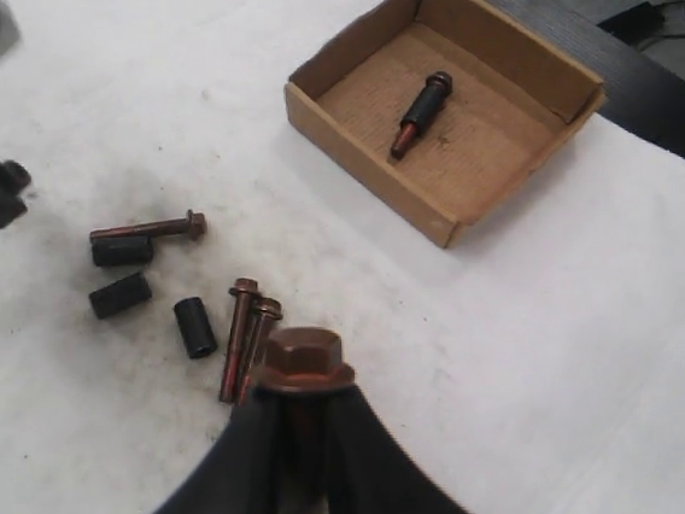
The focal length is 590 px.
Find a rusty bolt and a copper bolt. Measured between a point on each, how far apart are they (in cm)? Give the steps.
Rusty bolt: at (304, 356), depth ≈ 11.0 cm
Copper bolt: at (245, 290), depth ≈ 36.1 cm
Difference across the image ≈ 3.6 cm
Depth difference = 36.1 - 11.0 = 25.1 cm
Straight-line distance = sqrt(difference across the image^2 + depth difference^2) = sqrt(3.6^2 + 25.1^2) = 25.4 cm
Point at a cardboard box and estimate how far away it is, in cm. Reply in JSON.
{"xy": [521, 97], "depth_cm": 44.3}
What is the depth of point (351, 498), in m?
0.085
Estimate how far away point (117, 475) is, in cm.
33.3
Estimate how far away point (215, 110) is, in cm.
43.6
